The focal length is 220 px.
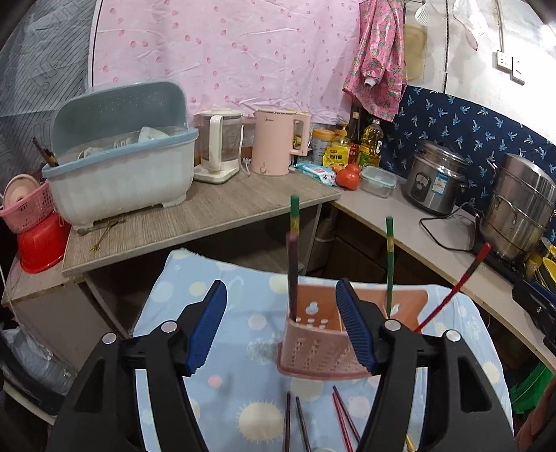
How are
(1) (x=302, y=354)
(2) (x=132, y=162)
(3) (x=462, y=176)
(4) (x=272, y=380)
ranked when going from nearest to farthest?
(1) (x=302, y=354), (4) (x=272, y=380), (2) (x=132, y=162), (3) (x=462, y=176)

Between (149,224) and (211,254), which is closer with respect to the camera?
(149,224)

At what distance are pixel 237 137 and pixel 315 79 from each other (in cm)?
55.9

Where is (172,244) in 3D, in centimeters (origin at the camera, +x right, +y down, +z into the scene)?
(-22.2, 3.8, 42.6)

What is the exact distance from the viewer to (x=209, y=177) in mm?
655

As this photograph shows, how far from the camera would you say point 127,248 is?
37.6cm

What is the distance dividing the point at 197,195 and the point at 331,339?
0.521m

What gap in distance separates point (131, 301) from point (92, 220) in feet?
1.186

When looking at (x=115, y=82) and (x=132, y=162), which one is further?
(x=115, y=82)

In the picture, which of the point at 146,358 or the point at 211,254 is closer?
the point at 146,358

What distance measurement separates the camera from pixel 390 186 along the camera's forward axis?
2.469 feet

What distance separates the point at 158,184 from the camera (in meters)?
0.456

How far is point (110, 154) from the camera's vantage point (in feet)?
1.107

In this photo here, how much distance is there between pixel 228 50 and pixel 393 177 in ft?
2.680

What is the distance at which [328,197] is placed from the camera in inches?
26.84

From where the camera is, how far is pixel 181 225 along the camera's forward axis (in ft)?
1.521

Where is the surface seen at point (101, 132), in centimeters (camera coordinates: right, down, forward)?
(-52.9, -27.7, 46.0)

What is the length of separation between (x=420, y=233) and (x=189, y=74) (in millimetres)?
896

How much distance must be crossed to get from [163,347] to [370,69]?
1.147m

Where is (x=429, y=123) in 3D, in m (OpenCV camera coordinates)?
(0.747, -0.505, 0.819)

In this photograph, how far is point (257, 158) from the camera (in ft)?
2.494

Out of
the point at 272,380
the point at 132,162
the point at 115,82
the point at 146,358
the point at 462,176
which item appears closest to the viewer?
the point at 146,358

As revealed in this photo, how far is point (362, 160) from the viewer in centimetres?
95.0
